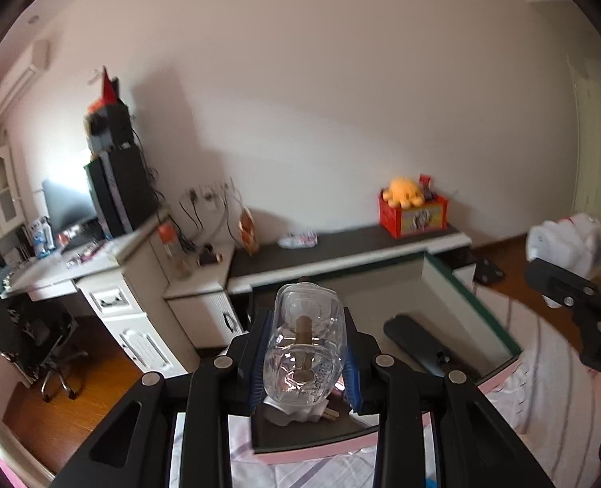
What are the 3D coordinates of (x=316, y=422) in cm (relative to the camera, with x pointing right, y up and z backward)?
(1.5, -16.9, -18.8)

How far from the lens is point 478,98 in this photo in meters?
1.024

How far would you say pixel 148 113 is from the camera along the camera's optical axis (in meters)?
0.924

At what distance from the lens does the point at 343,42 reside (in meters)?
0.888

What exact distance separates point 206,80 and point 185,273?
916 millimetres

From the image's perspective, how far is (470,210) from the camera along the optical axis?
1.337 metres

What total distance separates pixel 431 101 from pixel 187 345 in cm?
179.7

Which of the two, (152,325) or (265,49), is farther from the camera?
(265,49)

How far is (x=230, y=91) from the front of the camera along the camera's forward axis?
95.1 cm

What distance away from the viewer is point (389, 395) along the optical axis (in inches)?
2.23

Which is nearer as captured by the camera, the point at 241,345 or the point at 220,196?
the point at 241,345

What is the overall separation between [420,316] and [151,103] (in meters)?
1.351

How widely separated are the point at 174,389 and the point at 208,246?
121.2 cm

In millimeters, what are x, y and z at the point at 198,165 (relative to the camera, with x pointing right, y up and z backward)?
(-495, 382, -1078)

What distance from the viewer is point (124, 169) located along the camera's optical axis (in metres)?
0.805

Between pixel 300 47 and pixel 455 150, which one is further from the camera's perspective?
pixel 455 150

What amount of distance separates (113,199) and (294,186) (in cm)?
84.1

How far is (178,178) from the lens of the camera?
42.94 inches

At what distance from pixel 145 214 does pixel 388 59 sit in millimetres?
1405

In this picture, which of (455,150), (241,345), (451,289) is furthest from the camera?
(455,150)

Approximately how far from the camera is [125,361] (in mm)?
1075

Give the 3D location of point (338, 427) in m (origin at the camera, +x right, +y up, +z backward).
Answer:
(0.036, -0.173, -0.183)

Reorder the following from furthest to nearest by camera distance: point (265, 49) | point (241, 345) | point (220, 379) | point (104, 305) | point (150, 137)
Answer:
1. point (150, 137)
2. point (265, 49)
3. point (104, 305)
4. point (241, 345)
5. point (220, 379)
